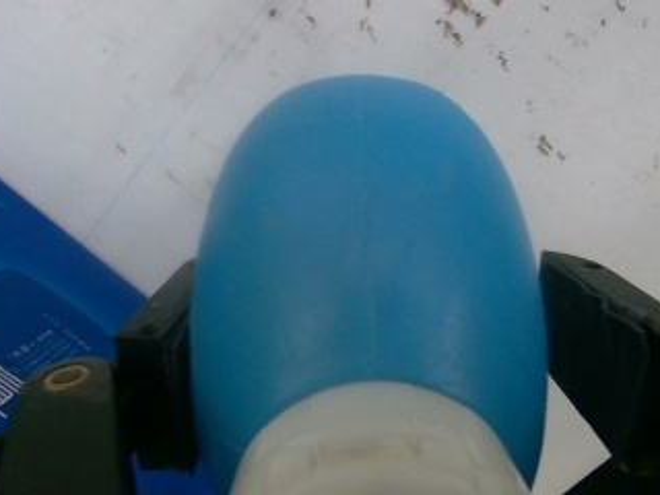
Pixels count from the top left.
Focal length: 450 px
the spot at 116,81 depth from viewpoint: 20.6 cm
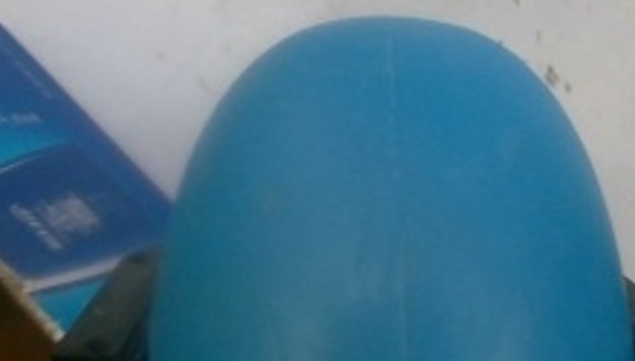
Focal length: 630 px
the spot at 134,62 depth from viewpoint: 33.7 cm
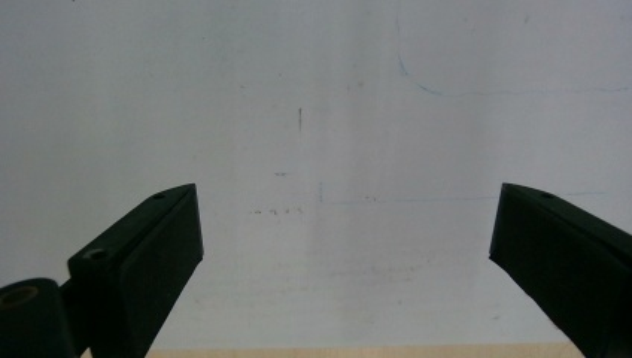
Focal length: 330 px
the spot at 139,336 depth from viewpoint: 6.5 cm
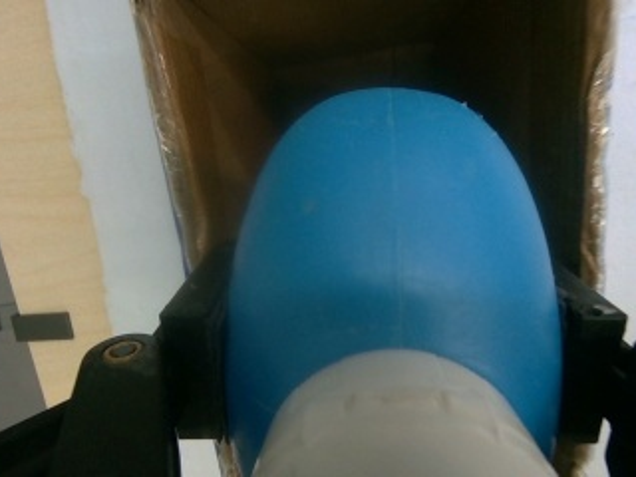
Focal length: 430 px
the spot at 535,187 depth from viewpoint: 10.8 cm
